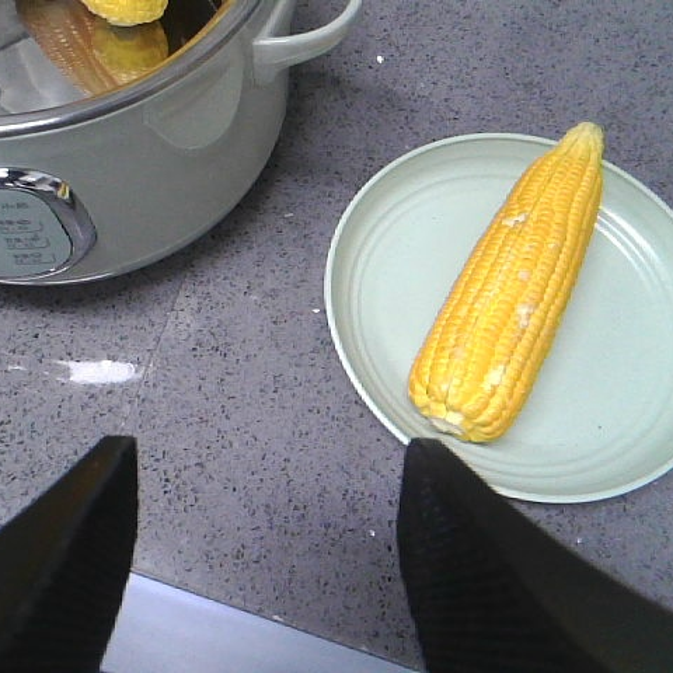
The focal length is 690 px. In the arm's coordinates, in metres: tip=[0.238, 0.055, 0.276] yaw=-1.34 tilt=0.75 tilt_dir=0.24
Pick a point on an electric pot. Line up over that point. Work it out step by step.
Electric pot: pixel (42, 181)
Where the gripper would land: (270, 552)
Offset right in the picture: about -0.089 m
Offset up in the picture: about 0.128 m
Picture right, in the arm's axes = (cos(yaw), sin(yaw)) = (cos(-1.34), sin(-1.34)) = (0.229, -0.973)
Picture up, in the arm's axes = (-sin(yaw), cos(yaw)) = (0.973, 0.229)
Move = offset right * picture right + offset up * picture up = -0.089 * (0.229, -0.973) + 0.128 * (0.973, 0.229) = (0.104, 0.116) m
Target = tip + move = (0.238, 0.055) + (0.104, 0.116) = (0.342, 0.171) m
Distance to move = sqrt(0.104^2 + 0.116^2) = 0.156 m
Already lined up (within 0.02 m)? 0.156 >= 0.02, so no
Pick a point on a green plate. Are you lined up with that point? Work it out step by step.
Green plate: pixel (626, 398)
Where the gripper would land: (270, 552)
Offset right in the picture: about 0.173 m
Offset up in the picture: about 0.073 m
Picture right, in the arm's axes = (cos(yaw), sin(yaw)) = (cos(-1.34), sin(-1.34)) = (0.229, -0.973)
Picture up, in the arm's axes = (-sin(yaw), cos(yaw)) = (0.973, 0.229)
Move = offset right * picture right + offset up * picture up = 0.173 * (0.229, -0.973) + 0.073 * (0.973, 0.229) = (0.111, -0.152) m
Target = tip + move = (0.238, 0.055) + (0.111, -0.152) = (0.349, -0.097) m
Distance to move = sqrt(0.111^2 + (-0.152)^2) = 0.188 m
Lined up (within 0.02 m)? 0.188 >= 0.02, so no
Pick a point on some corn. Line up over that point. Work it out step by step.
Corn: pixel (485, 349)
Where the gripper would land: (270, 552)
Offset right in the picture: about 0.095 m
Offset up in the picture: about 0.084 m
Picture right, in the arm's axes = (cos(yaw), sin(yaw)) = (cos(-1.34), sin(-1.34)) = (0.229, -0.973)
Picture up, in the arm's axes = (-sin(yaw), cos(yaw)) = (0.973, 0.229)
Move = offset right * picture right + offset up * picture up = 0.095 * (0.229, -0.973) + 0.084 * (0.973, 0.229) = (0.103, -0.073) m
Target = tip + move = (0.238, 0.055) + (0.103, -0.073) = (0.341, -0.018) m
Distance to move = sqrt(0.103^2 + (-0.073)^2) = 0.126 m
Already lined up (within 0.02 m)? 0.126 >= 0.02, so no
